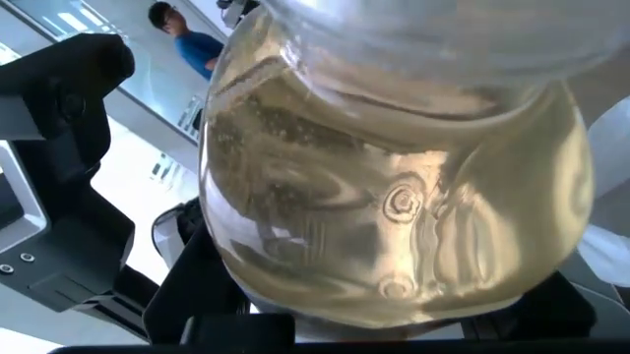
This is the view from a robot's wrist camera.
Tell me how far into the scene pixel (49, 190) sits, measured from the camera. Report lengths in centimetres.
About 19.3 centimetres

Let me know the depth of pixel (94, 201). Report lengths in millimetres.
About 222 millimetres

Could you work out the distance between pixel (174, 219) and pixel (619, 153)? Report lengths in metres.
About 0.747 metres

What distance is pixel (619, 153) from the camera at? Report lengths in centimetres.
About 45.3 centimetres

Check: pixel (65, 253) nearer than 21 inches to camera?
Yes

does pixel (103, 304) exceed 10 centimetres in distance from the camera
Yes

